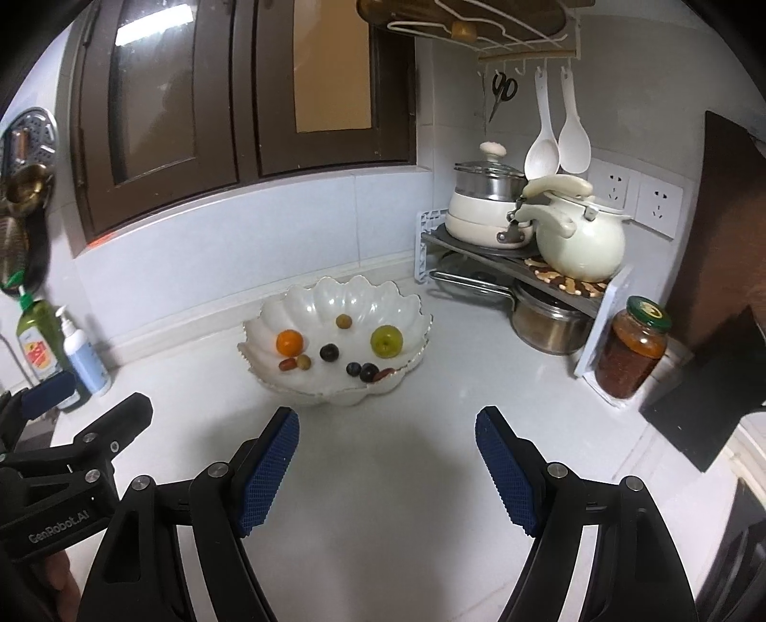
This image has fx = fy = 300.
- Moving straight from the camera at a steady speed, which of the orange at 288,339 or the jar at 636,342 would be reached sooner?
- The jar.
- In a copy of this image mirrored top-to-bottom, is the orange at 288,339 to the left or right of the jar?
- Left.
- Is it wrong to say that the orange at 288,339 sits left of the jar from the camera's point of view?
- No.
